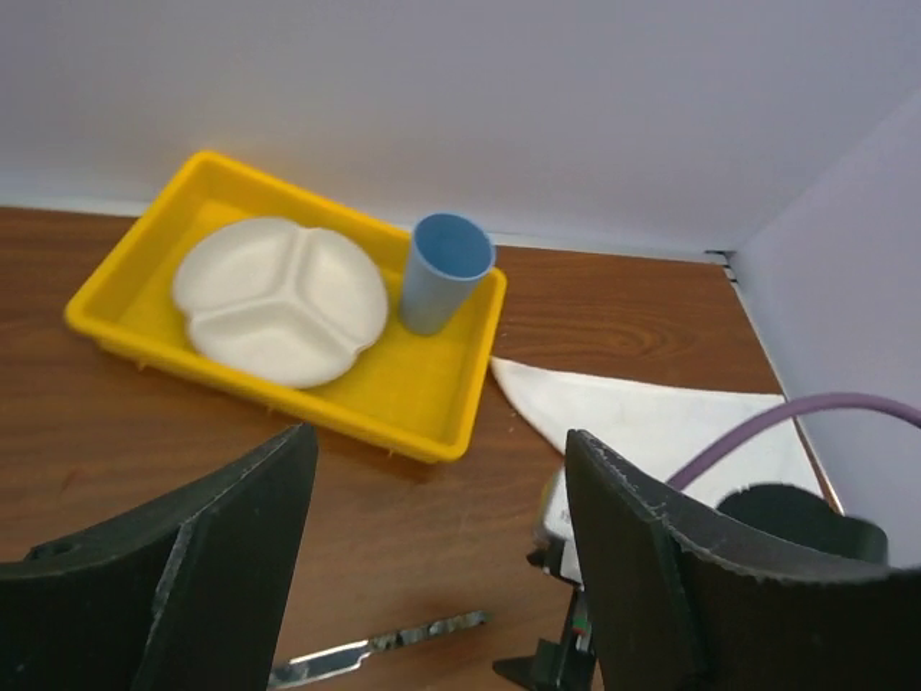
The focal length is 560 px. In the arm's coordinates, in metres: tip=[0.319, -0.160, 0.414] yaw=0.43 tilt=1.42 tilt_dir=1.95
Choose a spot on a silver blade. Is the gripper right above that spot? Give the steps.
Silver blade: at (321, 665)
Spot straight below the gripper: (309, 627)
Offset right in the image ≈ 0.013 m
Offset up in the image ≈ -0.029 m
Image right, in the arm's axes = (cos(yaw), sin(yaw)) = (cos(0.43), sin(0.43)) = (0.909, 0.417)
Image up, in the arm's axes = (-sin(yaw), cos(yaw)) = (-0.417, 0.909)
Move = offset right · image right + offset up · image up = 0.013 · (0.909, 0.417) + (-0.029) · (-0.417, 0.909) = (0.024, -0.021) m
New position = tip + move = (0.319, -0.160) + (0.024, -0.021) = (0.343, -0.181) m
Distance to move = √(0.024² + (-0.021)²) = 0.032 m
Lined up (within 0.02 m)? 0.032 ≥ 0.02, so no
